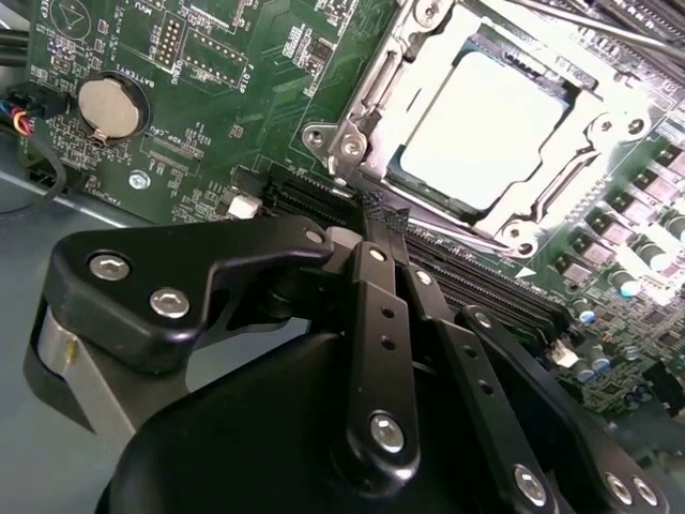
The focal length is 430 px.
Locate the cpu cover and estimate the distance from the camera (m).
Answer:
(369, 103), 0.136 m

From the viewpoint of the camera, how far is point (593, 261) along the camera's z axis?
0.17 metres

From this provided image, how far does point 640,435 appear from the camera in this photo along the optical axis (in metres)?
0.21

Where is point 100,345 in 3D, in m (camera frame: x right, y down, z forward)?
(-0.040, 0.015, 0.069)

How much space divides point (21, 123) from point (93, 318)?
0.335 feet

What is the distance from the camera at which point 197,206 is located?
166 mm

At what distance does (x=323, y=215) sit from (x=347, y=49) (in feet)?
0.19

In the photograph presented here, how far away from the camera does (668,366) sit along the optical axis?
200mm

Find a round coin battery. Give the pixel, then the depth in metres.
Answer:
(111, 105), 0.140 metres

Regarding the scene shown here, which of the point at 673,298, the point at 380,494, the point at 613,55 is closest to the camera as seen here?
the point at 380,494

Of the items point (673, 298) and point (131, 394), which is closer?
point (131, 394)

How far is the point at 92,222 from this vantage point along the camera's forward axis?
159 mm

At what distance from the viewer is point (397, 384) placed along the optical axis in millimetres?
73

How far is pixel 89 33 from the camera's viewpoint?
5.29 inches

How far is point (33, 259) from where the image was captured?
0.14 metres

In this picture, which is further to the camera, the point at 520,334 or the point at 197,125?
the point at 520,334

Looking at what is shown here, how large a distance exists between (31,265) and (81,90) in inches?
2.32

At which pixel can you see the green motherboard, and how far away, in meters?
[213, 63], 0.138 meters

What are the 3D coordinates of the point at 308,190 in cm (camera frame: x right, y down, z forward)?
(-1.2, -2.4, 15.7)

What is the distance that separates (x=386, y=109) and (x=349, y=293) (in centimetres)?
6.8
